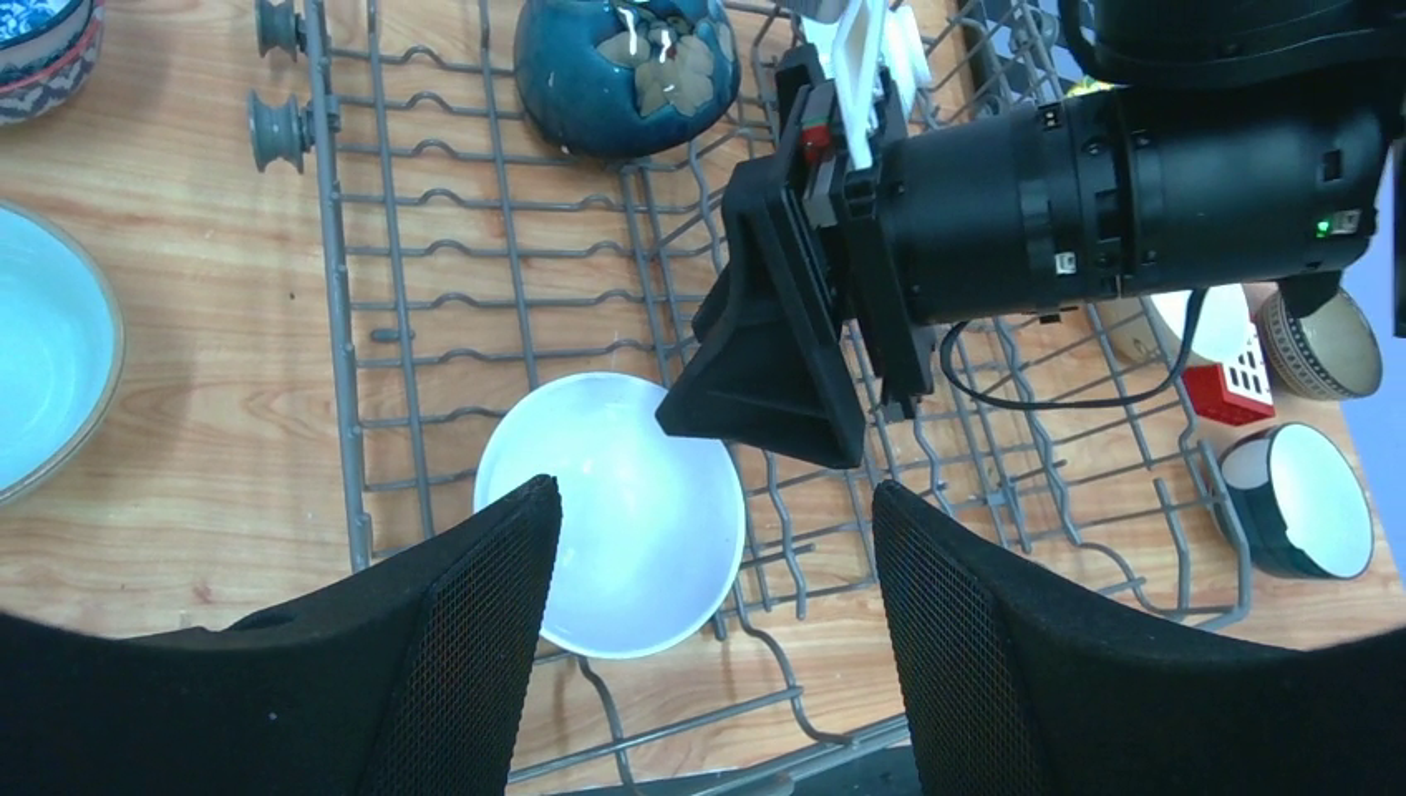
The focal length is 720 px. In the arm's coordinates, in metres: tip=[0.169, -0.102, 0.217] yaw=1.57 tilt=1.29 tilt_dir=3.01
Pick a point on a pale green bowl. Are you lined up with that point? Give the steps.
Pale green bowl: at (40, 373)
Where the gripper would land if it went straight down: (526, 602)
Error right in the picture ≈ -0.185 m
Error up in the picture ≈ 0.062 m
Picture right, in the arm's axes = (cos(yaw), sin(yaw)) = (cos(1.57), sin(1.57)) = (0.001, 1.000)
Picture up, in the arm's axes = (-sin(yaw), cos(yaw)) = (-1.000, 0.001)
Move = error right · picture right + error up · picture up = -0.185 · (0.001, 1.000) + 0.062 · (-1.000, 0.001) = (-0.062, -0.185) m
New position = tip + move = (0.169, -0.102) + (-0.062, -0.185) = (0.107, -0.287) m
Distance to move = √((-0.062)² + (-0.185)²) = 0.195 m
Lined up (within 0.02 m)? 0.195 ≥ 0.02, so no
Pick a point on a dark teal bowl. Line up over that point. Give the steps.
Dark teal bowl: at (627, 68)
Where the gripper would land if it went straight down: (526, 602)
Error right in the picture ≈ 0.003 m
Error up in the picture ≈ 0.235 m
Picture right, in the arm's axes = (cos(yaw), sin(yaw)) = (cos(1.57), sin(1.57)) = (0.001, 1.000)
Picture up, in the arm's axes = (-sin(yaw), cos(yaw)) = (-1.000, 0.001)
Move = error right · picture right + error up · picture up = 0.003 · (0.001, 1.000) + 0.235 · (-1.000, 0.001) = (-0.235, 0.003) m
New position = tip + move = (0.169, -0.102) + (-0.235, 0.003) = (-0.066, -0.099) m
Distance to move = √((-0.235)² + 0.003²) = 0.235 m
Lined up before the move (within 0.02 m)? 0.235 ≥ 0.02, so no
